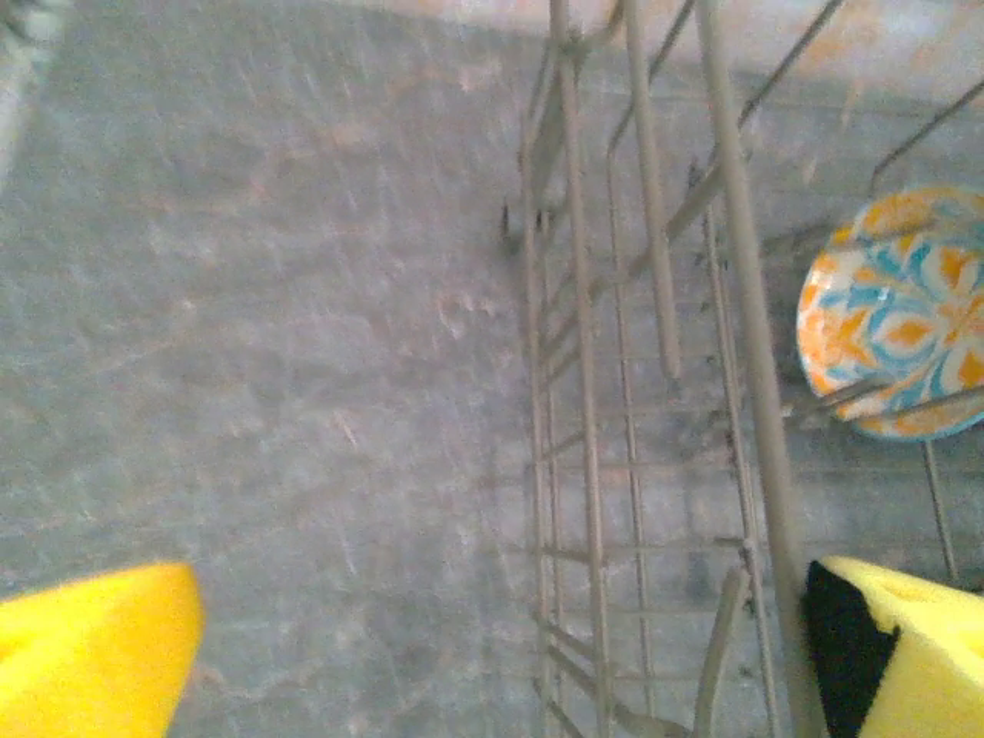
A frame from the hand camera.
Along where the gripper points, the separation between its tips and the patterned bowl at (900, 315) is 24.2 cm.
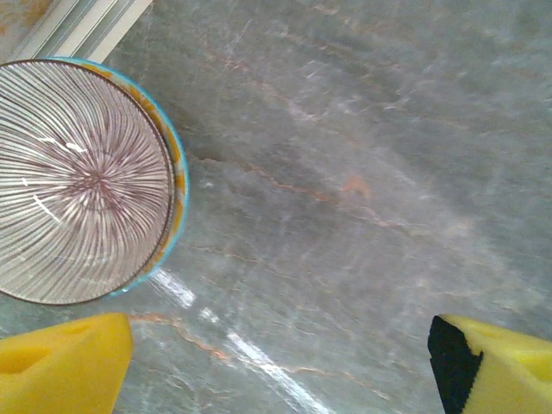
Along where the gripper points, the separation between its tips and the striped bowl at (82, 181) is 11.3 cm.
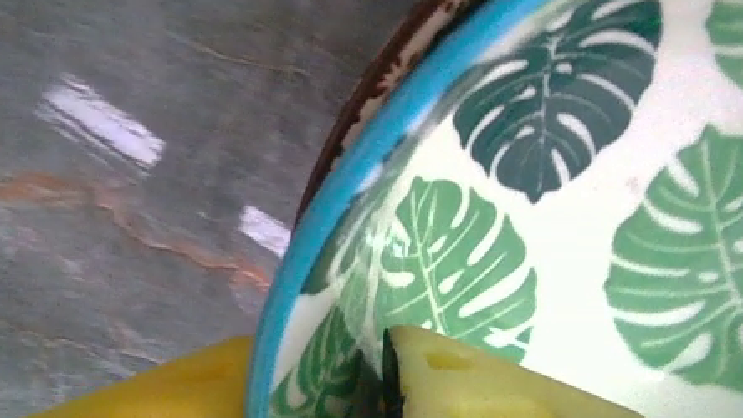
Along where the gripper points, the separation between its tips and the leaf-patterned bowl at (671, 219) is 1.9 cm.
